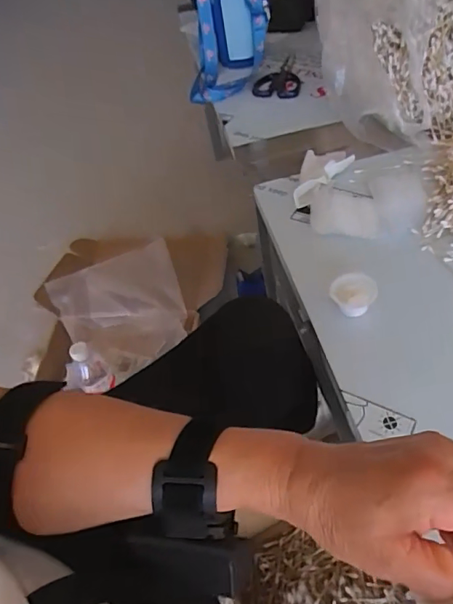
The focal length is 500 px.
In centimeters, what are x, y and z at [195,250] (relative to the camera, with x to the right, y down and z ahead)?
(-7.7, -14.2, 135.2)

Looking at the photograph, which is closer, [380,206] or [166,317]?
[380,206]

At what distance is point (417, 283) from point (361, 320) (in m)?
0.08

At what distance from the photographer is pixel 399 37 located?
0.72 meters

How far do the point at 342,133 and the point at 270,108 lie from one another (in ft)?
0.58

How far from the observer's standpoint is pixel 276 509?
10.50 inches

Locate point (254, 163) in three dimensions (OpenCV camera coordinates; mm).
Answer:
(49, -226, 797)

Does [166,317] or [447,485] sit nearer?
[447,485]

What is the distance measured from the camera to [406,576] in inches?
8.88

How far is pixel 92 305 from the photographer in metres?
1.15

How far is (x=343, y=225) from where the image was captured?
26.24 inches

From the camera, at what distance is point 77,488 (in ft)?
0.94

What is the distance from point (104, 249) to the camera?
4.476 feet

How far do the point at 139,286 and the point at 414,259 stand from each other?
65.1 centimetres

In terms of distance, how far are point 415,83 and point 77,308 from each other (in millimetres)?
835

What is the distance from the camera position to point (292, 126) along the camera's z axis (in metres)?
0.87

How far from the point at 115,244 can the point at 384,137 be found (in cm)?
82.6

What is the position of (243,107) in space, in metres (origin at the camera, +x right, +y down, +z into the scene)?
(0.035, -0.371, 0.936)

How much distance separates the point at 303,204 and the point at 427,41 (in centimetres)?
30.2

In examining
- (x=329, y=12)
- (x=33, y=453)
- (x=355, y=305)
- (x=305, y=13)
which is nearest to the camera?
(x=33, y=453)

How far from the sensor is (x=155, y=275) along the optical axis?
109.5cm

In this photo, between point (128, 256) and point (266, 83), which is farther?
point (128, 256)

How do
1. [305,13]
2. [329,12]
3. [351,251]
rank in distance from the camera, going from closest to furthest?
[351,251] → [329,12] → [305,13]
